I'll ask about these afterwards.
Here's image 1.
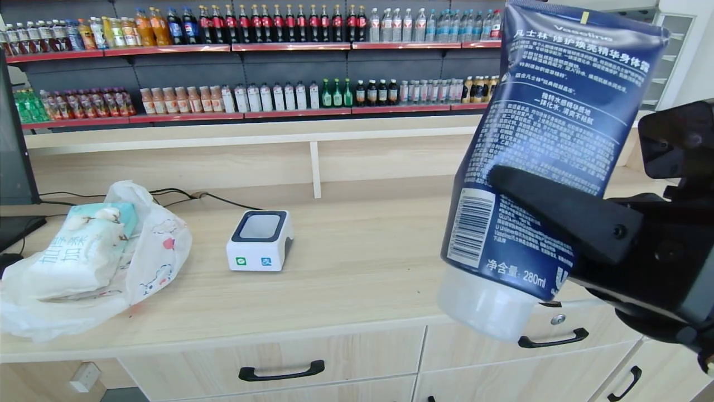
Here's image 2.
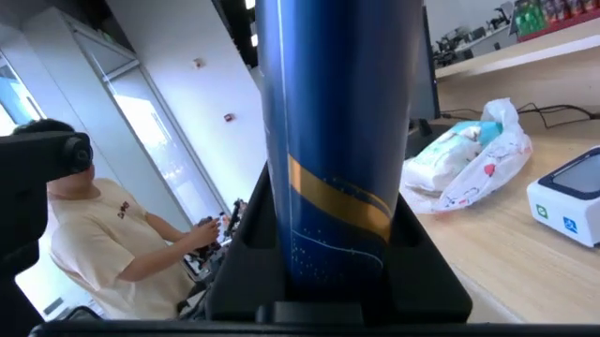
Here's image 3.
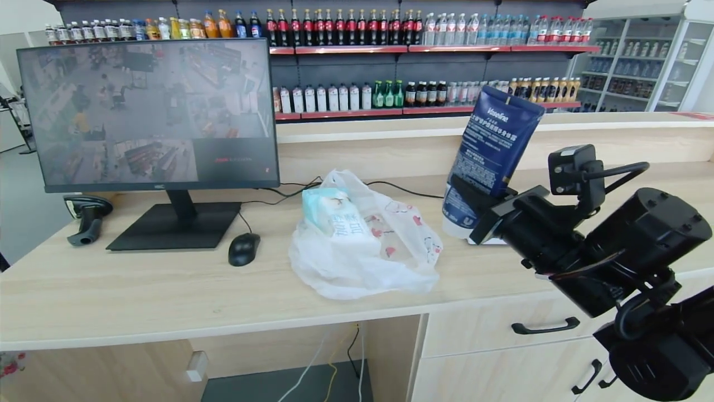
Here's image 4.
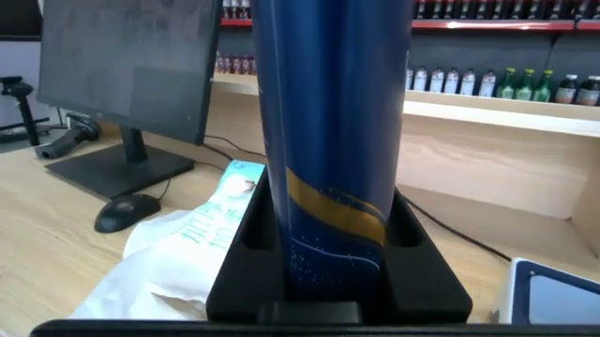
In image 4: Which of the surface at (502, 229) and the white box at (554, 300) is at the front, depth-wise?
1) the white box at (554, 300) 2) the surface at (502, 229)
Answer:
1
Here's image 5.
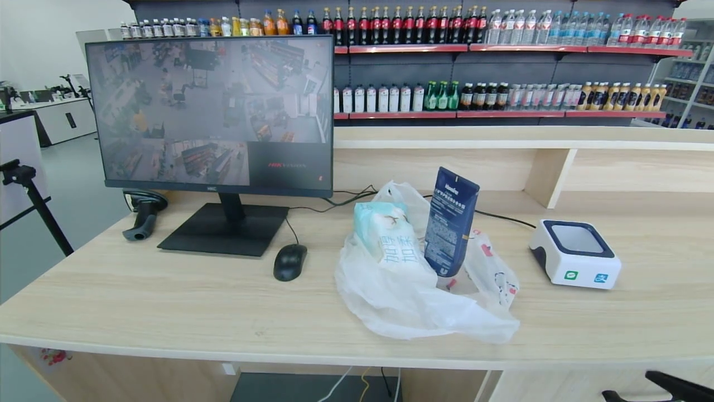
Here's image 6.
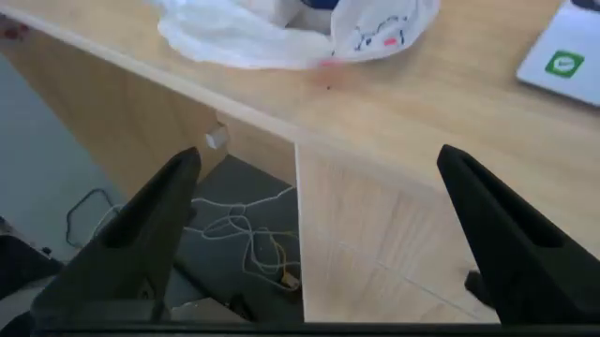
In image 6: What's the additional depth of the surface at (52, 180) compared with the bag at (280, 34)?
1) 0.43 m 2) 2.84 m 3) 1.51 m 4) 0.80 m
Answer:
4
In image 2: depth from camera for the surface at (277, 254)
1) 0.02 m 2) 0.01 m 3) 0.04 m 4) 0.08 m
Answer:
4
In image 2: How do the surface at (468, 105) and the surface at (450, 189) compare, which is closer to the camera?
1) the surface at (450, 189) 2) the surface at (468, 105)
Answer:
1
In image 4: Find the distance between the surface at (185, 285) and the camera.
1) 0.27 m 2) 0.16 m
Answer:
1
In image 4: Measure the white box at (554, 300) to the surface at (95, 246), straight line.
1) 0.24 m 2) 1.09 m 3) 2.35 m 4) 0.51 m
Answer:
4
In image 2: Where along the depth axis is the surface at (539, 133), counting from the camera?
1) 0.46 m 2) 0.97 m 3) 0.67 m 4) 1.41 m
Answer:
3
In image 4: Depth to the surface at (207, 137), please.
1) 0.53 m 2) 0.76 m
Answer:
2
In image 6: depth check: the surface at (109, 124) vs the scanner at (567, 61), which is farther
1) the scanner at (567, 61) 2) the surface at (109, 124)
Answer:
2
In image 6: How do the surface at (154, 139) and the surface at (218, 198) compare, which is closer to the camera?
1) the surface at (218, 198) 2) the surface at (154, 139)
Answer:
2
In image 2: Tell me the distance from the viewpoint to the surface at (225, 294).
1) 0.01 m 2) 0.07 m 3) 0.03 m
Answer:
2
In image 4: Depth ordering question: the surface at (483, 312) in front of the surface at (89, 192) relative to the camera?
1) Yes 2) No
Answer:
1
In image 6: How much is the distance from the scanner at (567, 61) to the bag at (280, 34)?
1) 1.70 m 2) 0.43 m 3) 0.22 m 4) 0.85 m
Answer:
3
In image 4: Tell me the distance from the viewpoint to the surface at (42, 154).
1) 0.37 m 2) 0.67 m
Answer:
2
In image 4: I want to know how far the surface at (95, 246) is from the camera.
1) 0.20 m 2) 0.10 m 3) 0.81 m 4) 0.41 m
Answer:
4
